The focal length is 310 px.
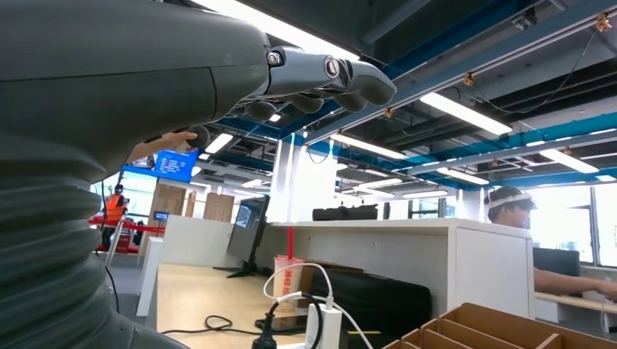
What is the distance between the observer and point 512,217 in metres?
1.67

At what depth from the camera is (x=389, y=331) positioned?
62.6 cm

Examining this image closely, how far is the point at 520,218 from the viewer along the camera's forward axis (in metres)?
1.66
